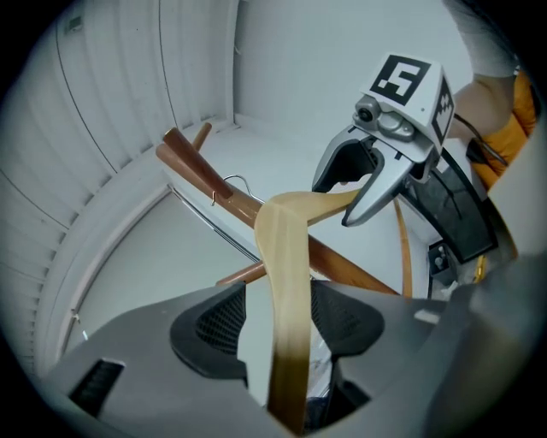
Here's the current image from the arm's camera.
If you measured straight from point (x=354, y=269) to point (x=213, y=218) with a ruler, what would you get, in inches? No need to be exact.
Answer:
I get 33in.
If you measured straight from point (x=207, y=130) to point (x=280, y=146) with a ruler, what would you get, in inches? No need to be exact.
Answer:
I get 44in.
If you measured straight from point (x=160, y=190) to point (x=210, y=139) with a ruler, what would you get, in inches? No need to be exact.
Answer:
I get 27in.
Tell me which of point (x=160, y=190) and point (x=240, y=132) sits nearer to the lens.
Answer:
Point (x=160, y=190) is closer to the camera.
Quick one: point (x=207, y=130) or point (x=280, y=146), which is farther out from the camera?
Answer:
Point (x=280, y=146) is the more distant one.
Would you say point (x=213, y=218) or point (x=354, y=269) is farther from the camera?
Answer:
Farther: point (x=213, y=218)
